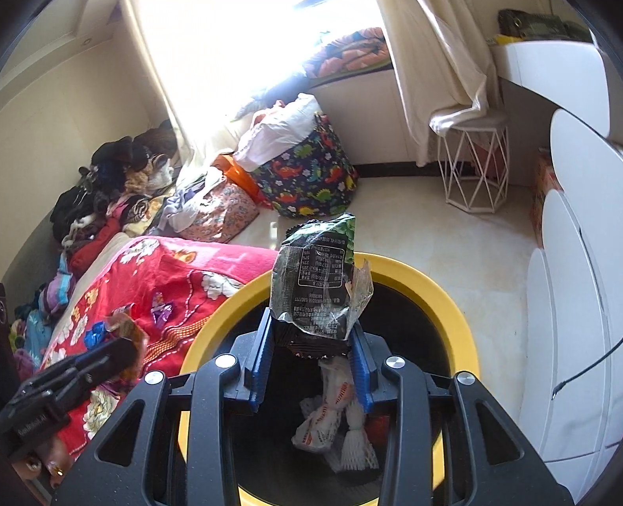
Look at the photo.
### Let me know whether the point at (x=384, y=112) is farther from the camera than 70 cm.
yes

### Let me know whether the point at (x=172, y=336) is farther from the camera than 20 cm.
yes

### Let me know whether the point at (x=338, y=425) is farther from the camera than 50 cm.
no

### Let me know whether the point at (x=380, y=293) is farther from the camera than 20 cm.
yes

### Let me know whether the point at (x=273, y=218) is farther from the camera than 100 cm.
yes

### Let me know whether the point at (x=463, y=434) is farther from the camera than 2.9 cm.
yes

